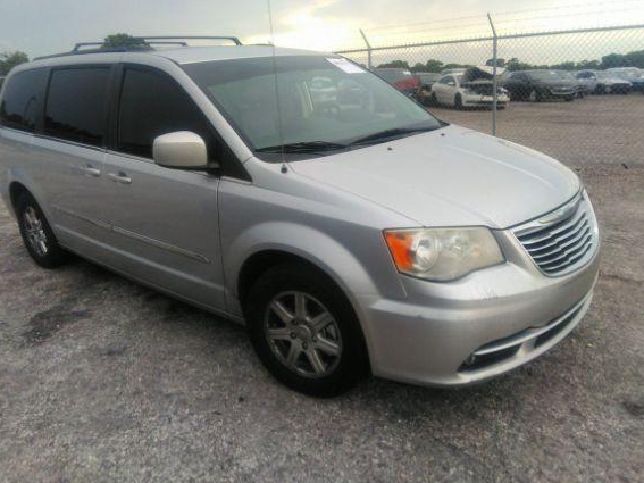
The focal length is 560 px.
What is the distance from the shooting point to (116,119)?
3571mm

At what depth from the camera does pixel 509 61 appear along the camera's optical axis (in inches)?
335

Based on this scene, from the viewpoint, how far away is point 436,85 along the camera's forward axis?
1586 centimetres

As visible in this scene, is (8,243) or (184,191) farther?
(8,243)

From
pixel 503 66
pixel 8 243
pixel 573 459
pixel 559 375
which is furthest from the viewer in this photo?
pixel 503 66

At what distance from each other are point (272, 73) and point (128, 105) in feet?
3.05

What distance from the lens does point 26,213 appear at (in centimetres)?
486

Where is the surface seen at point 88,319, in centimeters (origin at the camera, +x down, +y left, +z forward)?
(54, 162, 386)

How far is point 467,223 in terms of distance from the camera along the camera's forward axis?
7.73 ft

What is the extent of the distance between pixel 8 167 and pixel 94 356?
2.38m

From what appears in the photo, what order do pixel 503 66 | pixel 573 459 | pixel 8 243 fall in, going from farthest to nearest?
pixel 503 66 → pixel 8 243 → pixel 573 459

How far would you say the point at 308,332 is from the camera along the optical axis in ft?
8.88

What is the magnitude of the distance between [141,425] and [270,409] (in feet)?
2.05

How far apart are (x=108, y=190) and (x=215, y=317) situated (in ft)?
3.58

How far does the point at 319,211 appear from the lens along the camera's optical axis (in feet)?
8.21

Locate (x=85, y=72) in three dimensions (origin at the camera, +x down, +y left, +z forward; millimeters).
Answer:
(-1192, 1665, 3923)

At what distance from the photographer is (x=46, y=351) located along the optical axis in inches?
135

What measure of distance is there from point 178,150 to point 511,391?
205cm

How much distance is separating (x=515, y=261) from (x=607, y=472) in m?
0.91

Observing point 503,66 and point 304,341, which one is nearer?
point 304,341

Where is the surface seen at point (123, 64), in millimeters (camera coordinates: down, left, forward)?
(-1138, 1277, 3581)

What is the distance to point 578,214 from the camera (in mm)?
2890

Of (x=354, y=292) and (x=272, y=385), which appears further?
(x=272, y=385)
